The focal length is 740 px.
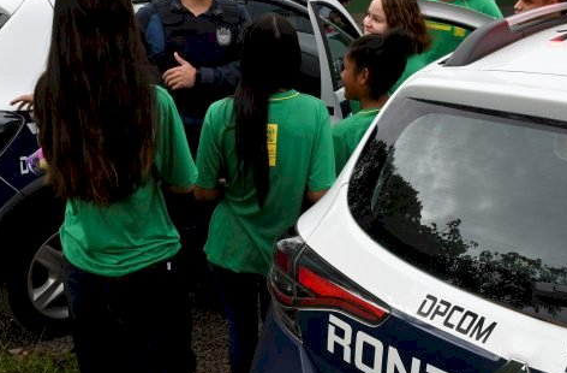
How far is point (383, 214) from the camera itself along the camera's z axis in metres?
1.84

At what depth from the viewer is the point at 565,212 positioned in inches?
62.3

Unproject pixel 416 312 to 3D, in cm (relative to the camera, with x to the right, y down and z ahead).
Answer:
(29, 27, 165)

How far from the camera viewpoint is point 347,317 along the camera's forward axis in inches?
69.6

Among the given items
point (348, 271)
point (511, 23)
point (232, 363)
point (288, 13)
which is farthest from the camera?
point (288, 13)

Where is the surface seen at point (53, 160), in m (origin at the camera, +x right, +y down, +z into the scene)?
(-0.64, -0.07, 2.01)

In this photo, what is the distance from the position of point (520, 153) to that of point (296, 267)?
0.62m

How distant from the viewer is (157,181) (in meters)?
2.21

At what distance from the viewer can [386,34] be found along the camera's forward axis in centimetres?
288

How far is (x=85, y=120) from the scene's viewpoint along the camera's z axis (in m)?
1.94

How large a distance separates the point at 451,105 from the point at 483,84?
9 cm

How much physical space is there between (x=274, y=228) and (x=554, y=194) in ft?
3.78

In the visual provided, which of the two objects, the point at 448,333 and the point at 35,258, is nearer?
the point at 448,333

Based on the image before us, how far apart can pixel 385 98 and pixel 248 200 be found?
0.70 m

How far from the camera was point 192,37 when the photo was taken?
3247 mm

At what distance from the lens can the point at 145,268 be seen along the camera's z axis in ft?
7.22

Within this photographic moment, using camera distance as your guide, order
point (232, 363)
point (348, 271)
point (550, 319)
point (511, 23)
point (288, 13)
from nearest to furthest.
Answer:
point (550, 319)
point (348, 271)
point (511, 23)
point (232, 363)
point (288, 13)

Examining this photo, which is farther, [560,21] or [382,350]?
[560,21]

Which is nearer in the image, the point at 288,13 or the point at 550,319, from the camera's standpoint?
the point at 550,319

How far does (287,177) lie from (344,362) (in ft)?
2.79

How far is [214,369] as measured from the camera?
3.34 m

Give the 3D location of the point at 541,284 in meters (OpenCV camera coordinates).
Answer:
(0.53, 0.20, 1.55)

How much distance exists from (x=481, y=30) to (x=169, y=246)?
3.66 ft
